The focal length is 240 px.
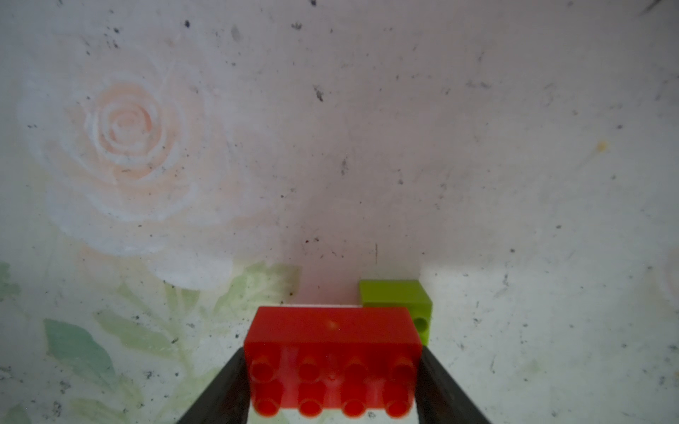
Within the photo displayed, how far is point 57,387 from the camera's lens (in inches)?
5.86

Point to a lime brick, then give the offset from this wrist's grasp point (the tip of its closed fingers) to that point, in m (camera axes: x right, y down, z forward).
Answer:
(394, 297), offset (0.028, -0.017, 0.017)

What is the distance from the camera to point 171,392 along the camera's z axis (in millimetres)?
148

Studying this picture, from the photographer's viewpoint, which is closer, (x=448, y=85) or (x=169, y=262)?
(x=448, y=85)

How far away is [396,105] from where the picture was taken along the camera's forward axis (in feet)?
0.34

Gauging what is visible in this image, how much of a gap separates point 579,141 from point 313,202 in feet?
0.40

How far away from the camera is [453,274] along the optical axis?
12.3 cm

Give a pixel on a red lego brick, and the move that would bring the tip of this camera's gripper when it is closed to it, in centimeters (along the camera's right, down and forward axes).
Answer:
(332, 341), offset (-0.1, -1.2, -1.3)

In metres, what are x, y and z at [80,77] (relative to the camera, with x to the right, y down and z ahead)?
(-0.109, -0.058, 0.103)

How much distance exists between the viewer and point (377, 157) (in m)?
0.11

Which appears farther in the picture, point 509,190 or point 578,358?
point 578,358

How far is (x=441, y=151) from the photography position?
108 millimetres

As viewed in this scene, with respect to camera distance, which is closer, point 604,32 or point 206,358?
point 604,32

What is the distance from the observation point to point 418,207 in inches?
4.51

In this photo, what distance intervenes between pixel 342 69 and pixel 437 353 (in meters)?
0.15

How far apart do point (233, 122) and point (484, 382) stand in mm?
191

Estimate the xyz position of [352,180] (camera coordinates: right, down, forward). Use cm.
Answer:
(0.9, -1.8, 11.2)

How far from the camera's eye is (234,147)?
10.9 centimetres

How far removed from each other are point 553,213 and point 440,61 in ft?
0.28
